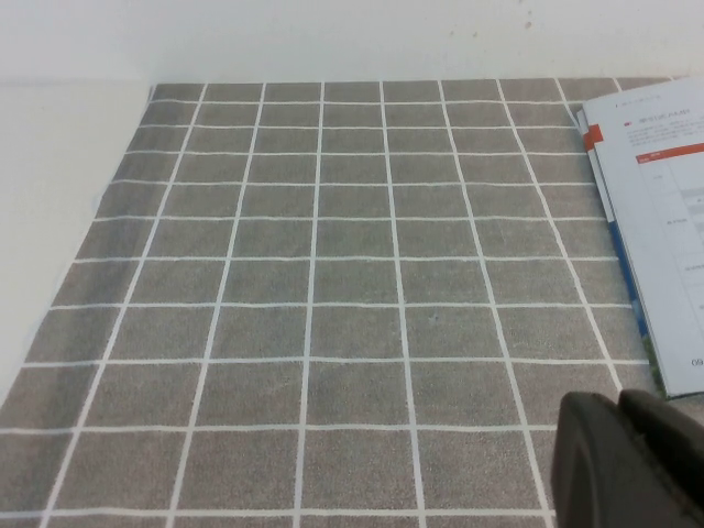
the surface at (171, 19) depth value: 54.8 cm.
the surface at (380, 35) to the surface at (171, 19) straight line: 17.2 cm.
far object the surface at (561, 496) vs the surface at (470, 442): The surface at (470, 442).
